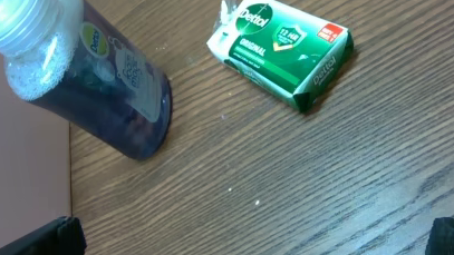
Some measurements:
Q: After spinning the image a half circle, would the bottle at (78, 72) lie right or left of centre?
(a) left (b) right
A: (b) right
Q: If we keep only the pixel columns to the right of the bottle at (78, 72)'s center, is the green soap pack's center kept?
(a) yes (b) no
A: (a) yes
